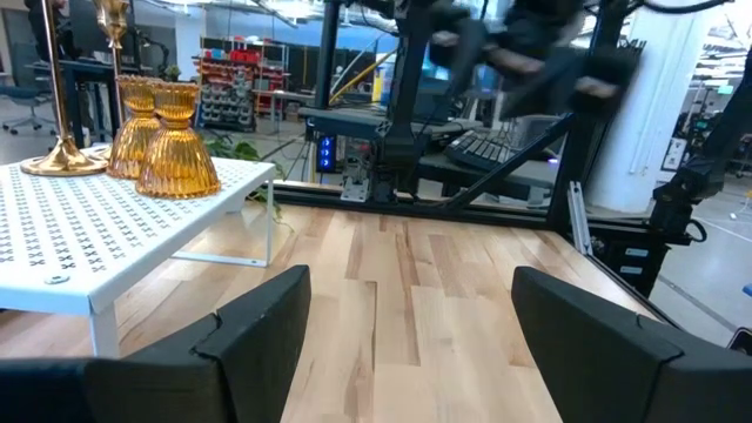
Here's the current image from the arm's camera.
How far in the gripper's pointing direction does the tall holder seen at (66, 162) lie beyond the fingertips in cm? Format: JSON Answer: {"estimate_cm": 29.0}
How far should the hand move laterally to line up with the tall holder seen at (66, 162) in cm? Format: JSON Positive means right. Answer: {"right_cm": -33.8}
